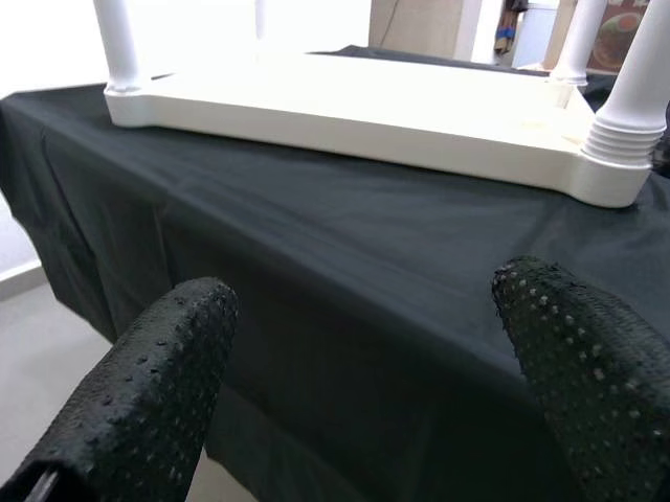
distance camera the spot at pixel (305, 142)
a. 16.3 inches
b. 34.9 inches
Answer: a
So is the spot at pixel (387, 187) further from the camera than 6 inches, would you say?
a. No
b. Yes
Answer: b
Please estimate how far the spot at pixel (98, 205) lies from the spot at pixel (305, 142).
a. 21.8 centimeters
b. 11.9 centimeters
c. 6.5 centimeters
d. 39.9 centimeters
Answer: a
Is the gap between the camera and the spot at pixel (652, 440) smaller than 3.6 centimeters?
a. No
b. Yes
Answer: a
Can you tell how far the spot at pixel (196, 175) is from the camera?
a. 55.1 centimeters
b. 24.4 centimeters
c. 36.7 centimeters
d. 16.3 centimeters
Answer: c
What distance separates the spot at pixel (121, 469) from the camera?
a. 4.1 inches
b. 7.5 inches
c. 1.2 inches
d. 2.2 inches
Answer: d
